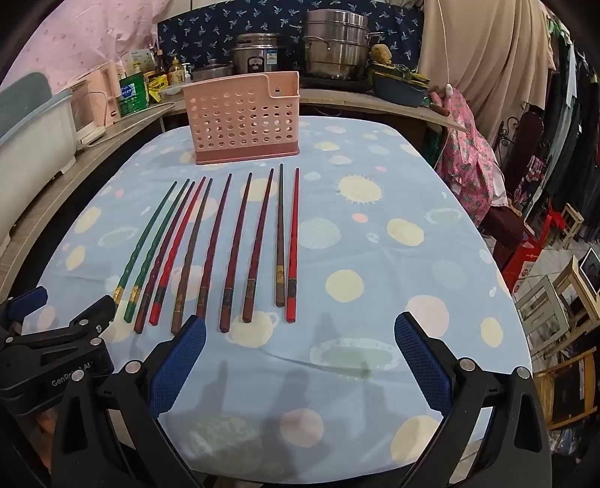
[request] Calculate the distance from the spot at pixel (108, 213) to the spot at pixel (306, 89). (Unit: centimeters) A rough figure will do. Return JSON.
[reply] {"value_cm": 79}
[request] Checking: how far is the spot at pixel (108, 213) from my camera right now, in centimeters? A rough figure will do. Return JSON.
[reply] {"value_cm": 28}
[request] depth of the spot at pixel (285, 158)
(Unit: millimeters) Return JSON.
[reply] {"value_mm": 367}
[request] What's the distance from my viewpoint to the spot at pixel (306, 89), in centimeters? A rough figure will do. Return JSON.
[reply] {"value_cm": 73}
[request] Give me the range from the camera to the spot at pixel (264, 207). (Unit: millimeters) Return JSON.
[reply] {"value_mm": 276}
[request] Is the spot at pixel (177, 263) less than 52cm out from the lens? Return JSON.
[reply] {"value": true}
